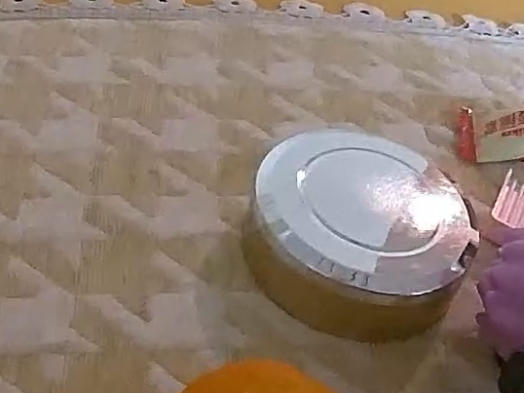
To get the round white-lidded tin located at (361, 239) out of the picture by the shortest sideways route, do I slide it right or left?
Answer: right
To drag the round white-lidded tin located at (361, 239) away from the centre of the photo, which way should it be pulled, right or left?
Answer: right
